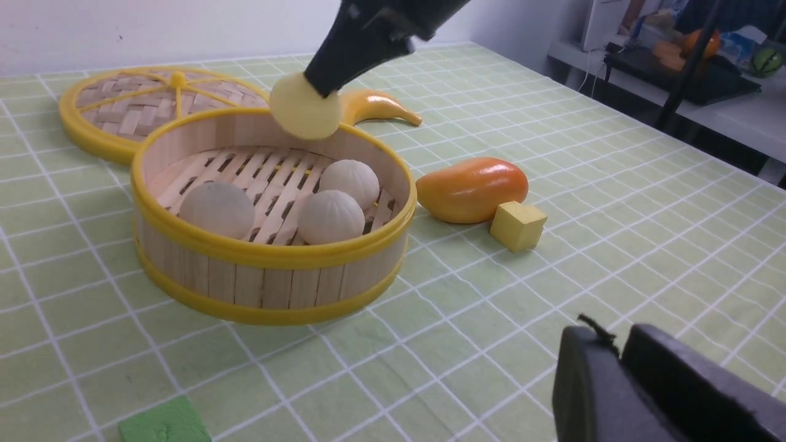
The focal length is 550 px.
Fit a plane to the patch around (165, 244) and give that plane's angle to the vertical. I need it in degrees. 0
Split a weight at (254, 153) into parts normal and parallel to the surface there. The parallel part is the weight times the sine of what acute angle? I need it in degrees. 8
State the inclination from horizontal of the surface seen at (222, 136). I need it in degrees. 90
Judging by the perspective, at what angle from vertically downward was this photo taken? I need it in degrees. 57
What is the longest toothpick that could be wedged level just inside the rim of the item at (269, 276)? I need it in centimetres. 20.9
